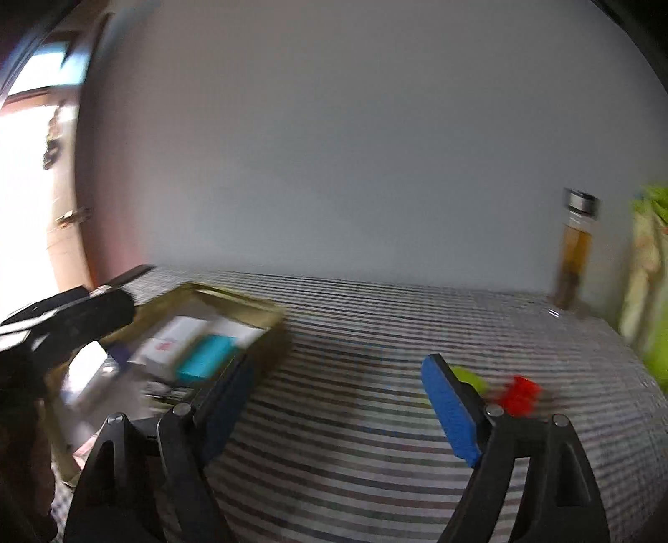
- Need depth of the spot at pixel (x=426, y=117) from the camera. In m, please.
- 0.344 metres.
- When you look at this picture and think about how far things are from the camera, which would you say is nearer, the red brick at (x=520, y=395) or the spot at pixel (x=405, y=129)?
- The red brick at (x=520, y=395).
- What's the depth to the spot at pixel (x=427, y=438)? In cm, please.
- 17.3 centimetres.
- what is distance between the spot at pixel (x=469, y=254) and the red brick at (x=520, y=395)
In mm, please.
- 295 millimetres.
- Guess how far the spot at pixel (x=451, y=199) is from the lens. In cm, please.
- 38.8 centimetres.
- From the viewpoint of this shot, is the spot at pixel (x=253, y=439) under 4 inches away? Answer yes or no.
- No.
